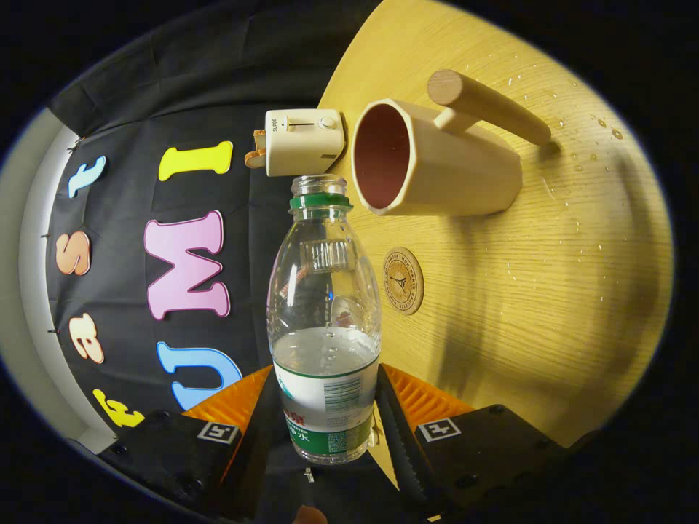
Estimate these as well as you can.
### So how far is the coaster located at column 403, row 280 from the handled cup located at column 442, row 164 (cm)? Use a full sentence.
Measured point to point, the coaster located at column 403, row 280 and the handled cup located at column 442, row 164 are 20.9 cm apart.

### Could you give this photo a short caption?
Robot gripper at work by a wooden table

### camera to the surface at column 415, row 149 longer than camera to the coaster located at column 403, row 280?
No

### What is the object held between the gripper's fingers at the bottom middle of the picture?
A clear plastic bottle

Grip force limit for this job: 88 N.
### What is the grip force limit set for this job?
88 N

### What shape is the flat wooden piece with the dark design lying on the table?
It is a round disc.

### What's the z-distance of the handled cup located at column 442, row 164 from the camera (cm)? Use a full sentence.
In this image, the depth of the handled cup located at column 442, row 164 is roughly 10.7 cm.

